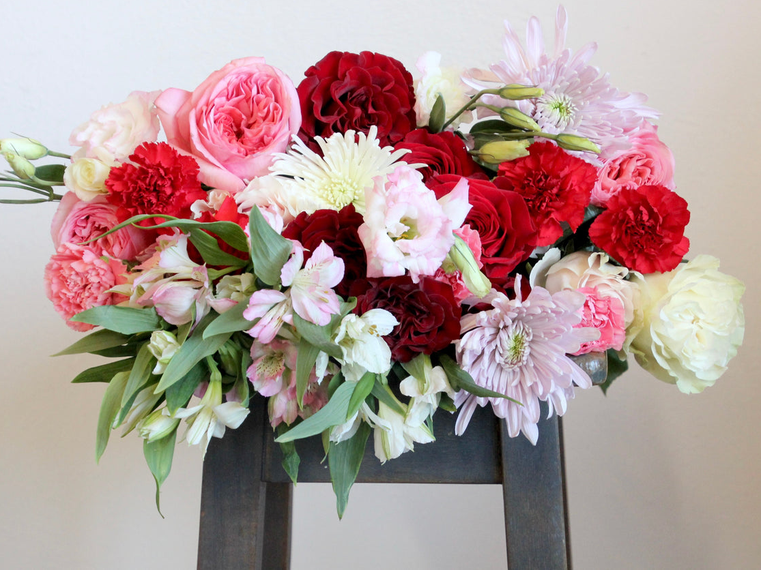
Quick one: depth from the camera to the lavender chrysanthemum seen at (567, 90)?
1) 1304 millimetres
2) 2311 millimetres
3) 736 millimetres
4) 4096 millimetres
3)
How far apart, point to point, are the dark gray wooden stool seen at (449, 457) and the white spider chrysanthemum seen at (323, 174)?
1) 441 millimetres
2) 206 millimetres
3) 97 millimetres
2)
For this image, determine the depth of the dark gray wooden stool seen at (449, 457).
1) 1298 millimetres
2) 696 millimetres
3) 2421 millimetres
2)
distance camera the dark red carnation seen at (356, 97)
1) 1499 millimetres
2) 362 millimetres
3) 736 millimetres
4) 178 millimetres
3)
